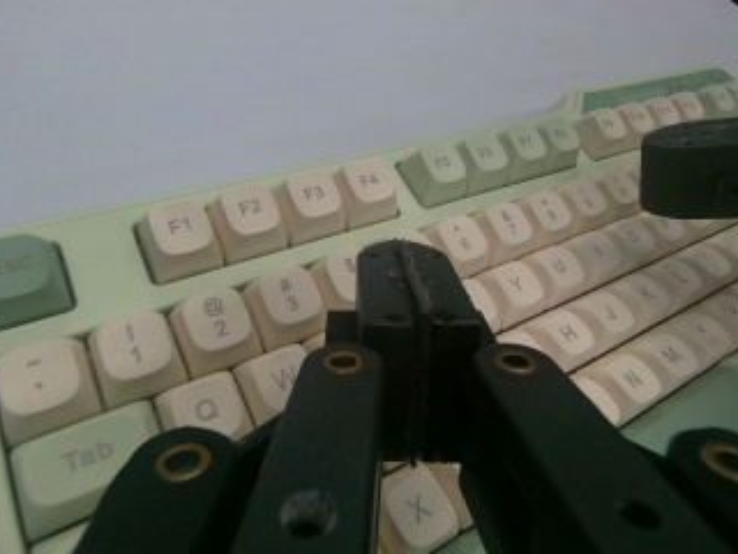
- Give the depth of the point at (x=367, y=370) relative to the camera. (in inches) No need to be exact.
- Around 3 in
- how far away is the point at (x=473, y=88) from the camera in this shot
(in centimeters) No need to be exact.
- Around 27 cm
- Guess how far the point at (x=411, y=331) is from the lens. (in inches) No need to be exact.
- Around 3 in
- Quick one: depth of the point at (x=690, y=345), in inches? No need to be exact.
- Around 6 in
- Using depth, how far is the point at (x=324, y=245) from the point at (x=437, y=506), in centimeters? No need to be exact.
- Around 7 cm
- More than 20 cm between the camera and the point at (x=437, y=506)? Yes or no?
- No
